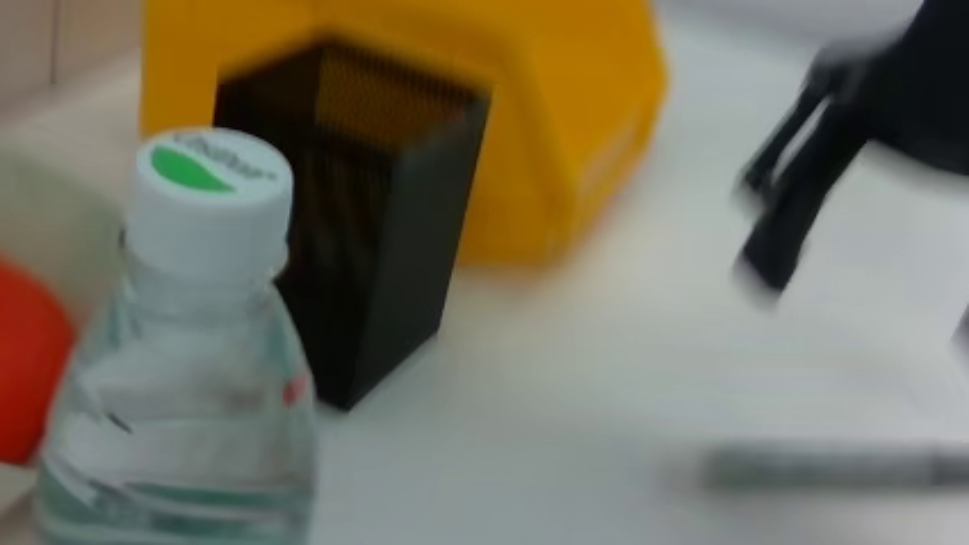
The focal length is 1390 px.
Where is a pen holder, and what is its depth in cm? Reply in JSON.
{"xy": [361, 144], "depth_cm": 43.5}
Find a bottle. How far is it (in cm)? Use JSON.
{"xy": [174, 486], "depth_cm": 26.4}
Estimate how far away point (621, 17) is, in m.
0.624
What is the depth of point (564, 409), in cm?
47.1
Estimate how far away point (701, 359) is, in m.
0.503
